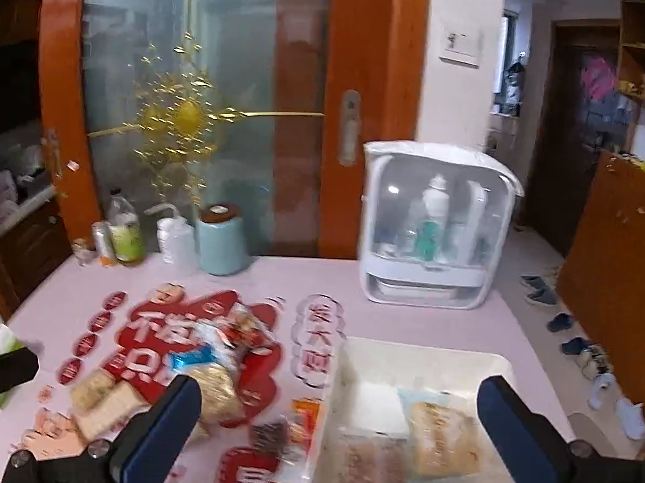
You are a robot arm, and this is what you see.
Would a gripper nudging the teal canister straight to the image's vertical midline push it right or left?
right
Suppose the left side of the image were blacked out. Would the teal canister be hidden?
yes
